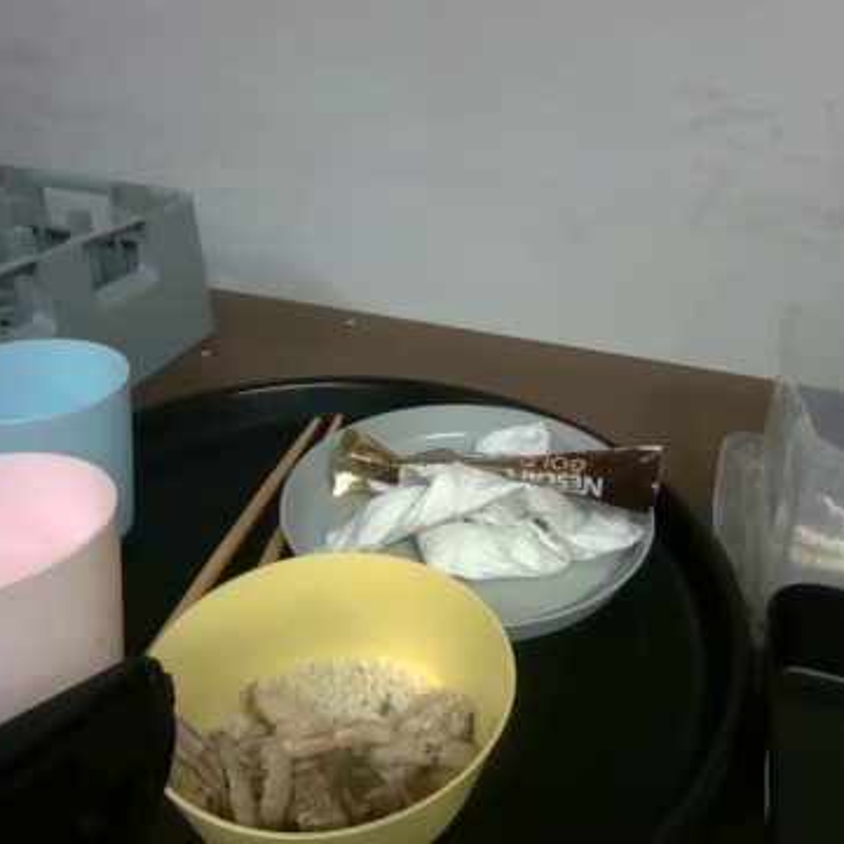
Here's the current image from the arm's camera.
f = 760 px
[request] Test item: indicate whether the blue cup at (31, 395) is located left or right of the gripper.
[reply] left
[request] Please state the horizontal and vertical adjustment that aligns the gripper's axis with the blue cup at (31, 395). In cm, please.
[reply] 23.3 centimetres left / 6.3 centimetres down
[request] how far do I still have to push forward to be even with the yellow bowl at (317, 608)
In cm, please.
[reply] 15.6 centimetres
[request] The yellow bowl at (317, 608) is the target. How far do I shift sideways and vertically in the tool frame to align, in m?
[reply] 0.081 metres left / 0.110 metres down
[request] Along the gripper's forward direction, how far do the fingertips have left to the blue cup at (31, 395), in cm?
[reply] 24.9 centimetres
